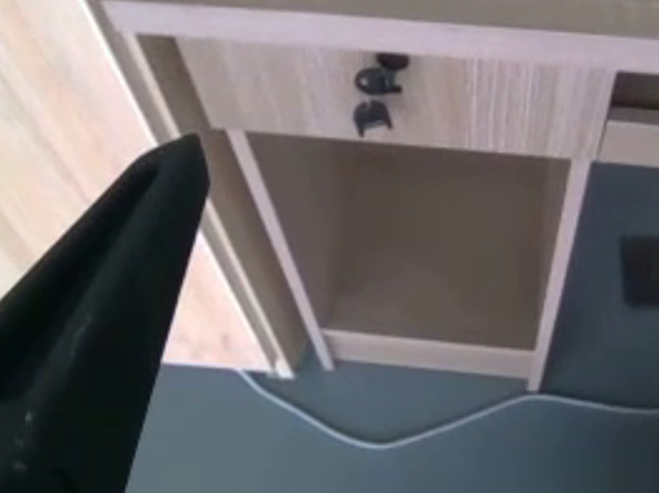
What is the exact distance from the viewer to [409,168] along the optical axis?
1.110m

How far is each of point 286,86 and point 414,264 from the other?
511 millimetres

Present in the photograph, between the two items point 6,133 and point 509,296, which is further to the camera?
point 509,296

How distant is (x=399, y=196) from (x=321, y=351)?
0.225m

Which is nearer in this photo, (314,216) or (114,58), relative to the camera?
(114,58)

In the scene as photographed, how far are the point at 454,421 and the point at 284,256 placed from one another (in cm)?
37.4

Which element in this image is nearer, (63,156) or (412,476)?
(63,156)

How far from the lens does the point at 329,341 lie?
3.454 feet

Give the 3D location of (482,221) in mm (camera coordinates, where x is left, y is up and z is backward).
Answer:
(-200, 31, -1059)

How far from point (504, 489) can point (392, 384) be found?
7.77 inches

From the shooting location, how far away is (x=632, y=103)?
54.9cm

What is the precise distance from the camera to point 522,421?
105.1cm

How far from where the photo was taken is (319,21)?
487 millimetres

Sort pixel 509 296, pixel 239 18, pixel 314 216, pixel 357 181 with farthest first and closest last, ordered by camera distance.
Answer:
1. pixel 357 181
2. pixel 509 296
3. pixel 314 216
4. pixel 239 18

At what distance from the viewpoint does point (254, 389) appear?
112.7cm

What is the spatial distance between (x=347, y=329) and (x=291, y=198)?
0.256 meters

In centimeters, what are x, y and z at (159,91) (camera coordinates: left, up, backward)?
(12.1, 11.2, -60.8)

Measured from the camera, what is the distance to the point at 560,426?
104.2cm

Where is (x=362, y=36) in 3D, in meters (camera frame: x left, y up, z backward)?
(-0.020, 0.126, -0.489)

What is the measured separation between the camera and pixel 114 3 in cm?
51.1

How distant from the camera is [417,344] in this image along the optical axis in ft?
3.315

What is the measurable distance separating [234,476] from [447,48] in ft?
2.423

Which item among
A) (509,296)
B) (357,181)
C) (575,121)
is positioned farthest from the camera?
(357,181)
